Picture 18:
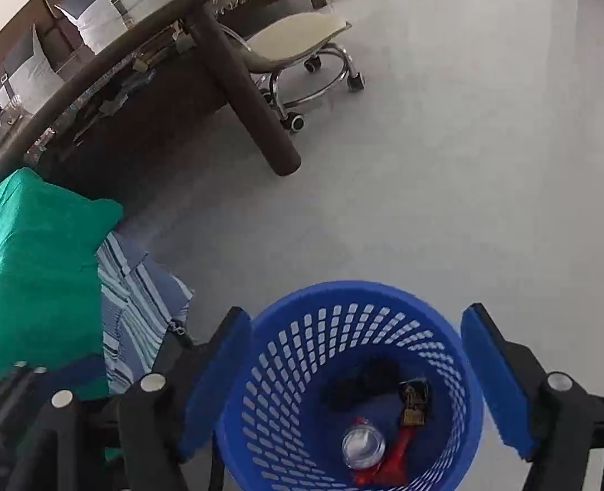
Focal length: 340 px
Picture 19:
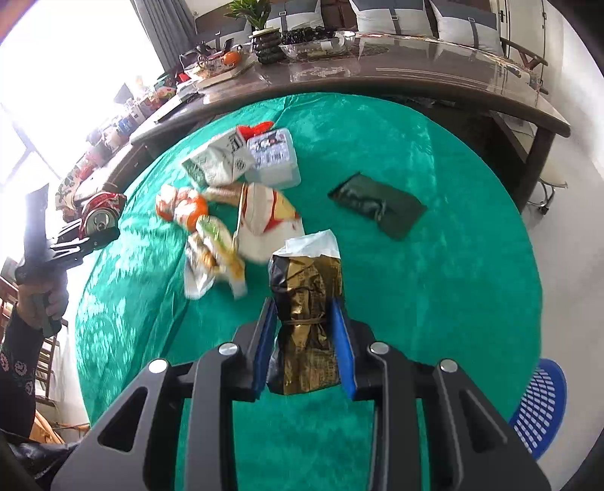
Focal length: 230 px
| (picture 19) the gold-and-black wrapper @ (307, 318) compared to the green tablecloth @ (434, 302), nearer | The gold-and-black wrapper. |
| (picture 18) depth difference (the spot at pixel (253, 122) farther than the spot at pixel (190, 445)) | 640 mm. |
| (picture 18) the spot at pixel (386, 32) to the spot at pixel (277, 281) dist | 1009 mm. |
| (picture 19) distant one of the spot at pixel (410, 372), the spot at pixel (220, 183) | The spot at pixel (220, 183). |
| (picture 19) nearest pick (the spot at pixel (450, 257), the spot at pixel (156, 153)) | The spot at pixel (450, 257). |
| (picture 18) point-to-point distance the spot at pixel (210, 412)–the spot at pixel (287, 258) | 607 mm. |
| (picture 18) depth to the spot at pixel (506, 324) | 468 mm. |
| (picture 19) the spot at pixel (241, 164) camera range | 219 mm. |
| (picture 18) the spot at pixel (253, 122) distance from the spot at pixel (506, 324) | 632 mm. |
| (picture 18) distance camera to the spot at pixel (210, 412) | 84 mm. |
